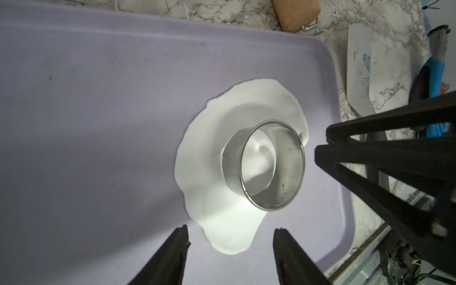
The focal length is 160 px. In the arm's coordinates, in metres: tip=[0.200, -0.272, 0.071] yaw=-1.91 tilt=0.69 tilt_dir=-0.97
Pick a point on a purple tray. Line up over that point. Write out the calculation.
Purple tray: pixel (110, 78)
Where the gripper would land: (203, 208)
Gap right in the picture ~ -0.074 m
Gap up in the picture ~ 0.100 m
Picture right, in the arm's axes = (cos(yaw), sin(yaw)) = (cos(-1.91), sin(-1.91)) = (-0.333, -0.943)
Picture up, in the arm's axes = (-sin(yaw), cos(yaw)) = (0.943, -0.333)
Move = gap right * picture right + gap up * picture up = -0.074 * (-0.333, -0.943) + 0.100 * (0.943, -0.333) = (0.119, 0.036) m
New position = tip + move = (0.200, -0.272) + (0.119, 0.036) = (0.319, -0.236) m
Length of the move = sqrt(0.119**2 + 0.036**2) = 0.124 m
Lined up already (within 0.02 m)? 0.124 >= 0.02, so no
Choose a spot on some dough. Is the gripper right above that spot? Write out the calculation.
Dough: pixel (257, 101)
Where the gripper would land: (203, 208)
Gap right in the picture ~ 0.058 m
Gap up in the picture ~ 0.101 m
Picture right, in the arm's axes = (cos(yaw), sin(yaw)) = (cos(-1.91), sin(-1.91)) = (-0.333, -0.943)
Picture up, in the arm's axes = (-sin(yaw), cos(yaw)) = (0.943, -0.333)
Move = gap right * picture right + gap up * picture up = 0.058 * (-0.333, -0.943) + 0.101 * (0.943, -0.333) = (0.076, -0.088) m
New position = tip + move = (0.200, -0.272) + (0.076, -0.088) = (0.276, -0.360) m
Length of the move = sqrt(0.076**2 + (-0.088)**2) = 0.116 m
Lined up (within 0.02 m)? 0.116 >= 0.02, so no
